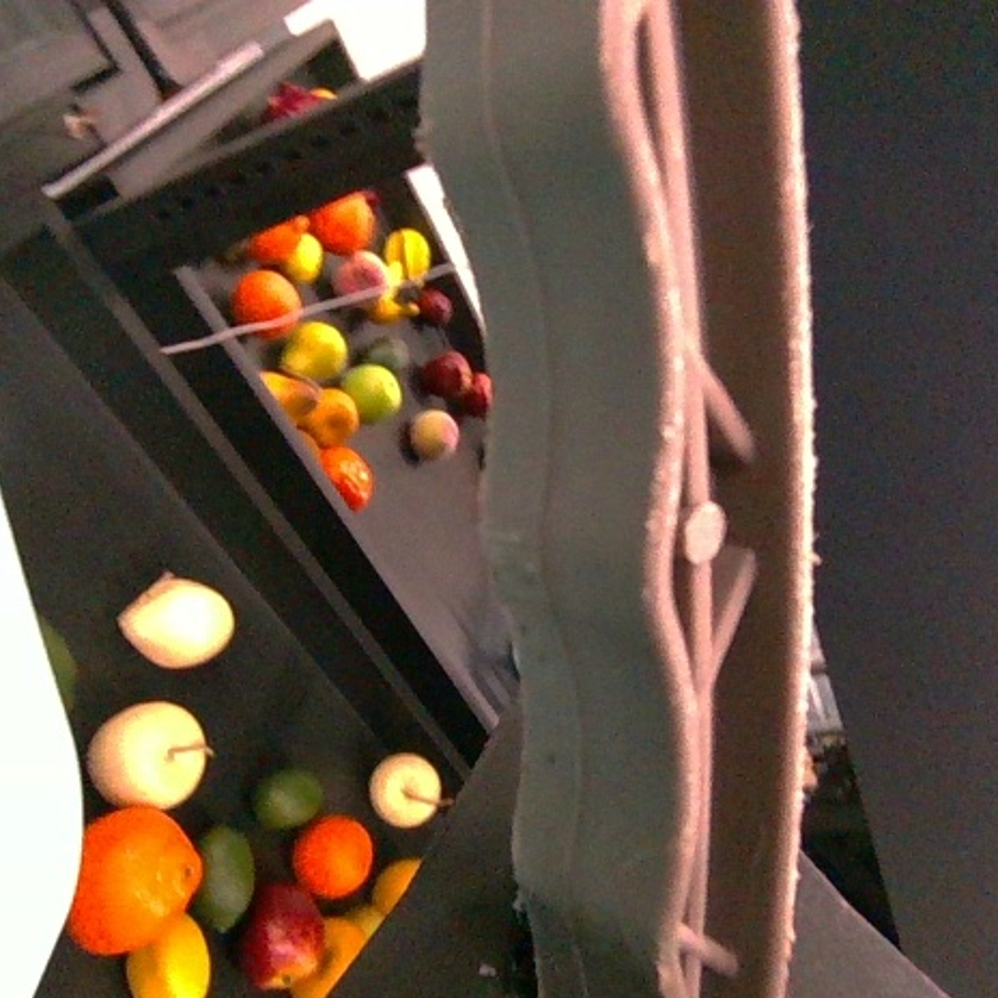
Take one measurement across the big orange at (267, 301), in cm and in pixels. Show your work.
Real size ≈ 6.2 cm
Endpoints: (257, 322), (280, 276)
Size in pixels = √((280 − 257)² + (322 − 276)²) = 51 px
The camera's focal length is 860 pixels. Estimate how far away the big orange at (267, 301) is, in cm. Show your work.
Distance from the camera = focal length × real size / size in pixels = 860 × 6.2 / 51 = 104.5 cm
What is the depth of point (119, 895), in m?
0.586
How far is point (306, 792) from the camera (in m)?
0.839
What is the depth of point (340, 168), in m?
0.620
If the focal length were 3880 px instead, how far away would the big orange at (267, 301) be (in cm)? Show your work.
Distance from the camera = focal length × real size / size in pixels = 3880 × 6.2 / 51 = 471.7 cm
